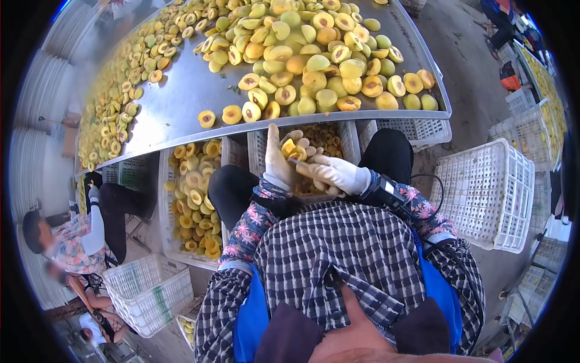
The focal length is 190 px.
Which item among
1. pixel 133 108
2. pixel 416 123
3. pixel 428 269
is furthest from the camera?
pixel 416 123

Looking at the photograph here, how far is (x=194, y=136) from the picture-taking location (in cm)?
46.1

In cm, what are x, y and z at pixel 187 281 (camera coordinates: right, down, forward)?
(-63.9, 64.8, 85.2)

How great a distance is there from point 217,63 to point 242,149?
1.216 ft

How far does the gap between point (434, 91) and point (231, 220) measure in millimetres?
714

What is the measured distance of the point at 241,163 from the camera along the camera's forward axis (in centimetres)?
76.2

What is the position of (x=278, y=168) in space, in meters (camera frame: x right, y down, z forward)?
(-0.030, -0.011, 0.373)

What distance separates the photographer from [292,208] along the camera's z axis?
0.41 m

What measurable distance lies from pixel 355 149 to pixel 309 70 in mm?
292

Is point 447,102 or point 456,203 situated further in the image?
point 456,203

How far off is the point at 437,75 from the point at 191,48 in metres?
0.90

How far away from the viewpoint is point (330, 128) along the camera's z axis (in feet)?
2.65

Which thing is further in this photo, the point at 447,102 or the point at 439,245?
the point at 447,102

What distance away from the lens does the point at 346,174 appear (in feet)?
1.11

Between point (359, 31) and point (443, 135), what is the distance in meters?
0.49

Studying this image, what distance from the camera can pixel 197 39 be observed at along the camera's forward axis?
558mm

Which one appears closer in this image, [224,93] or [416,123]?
[224,93]

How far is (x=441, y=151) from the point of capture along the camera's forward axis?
2.418 feet

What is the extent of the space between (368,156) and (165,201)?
0.82 metres

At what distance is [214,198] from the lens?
45.0cm

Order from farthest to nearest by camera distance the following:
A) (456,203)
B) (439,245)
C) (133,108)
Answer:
(133,108) → (456,203) → (439,245)

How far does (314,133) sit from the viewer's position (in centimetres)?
76.2

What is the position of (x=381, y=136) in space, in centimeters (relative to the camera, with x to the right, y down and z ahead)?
(24.6, -10.6, 47.0)
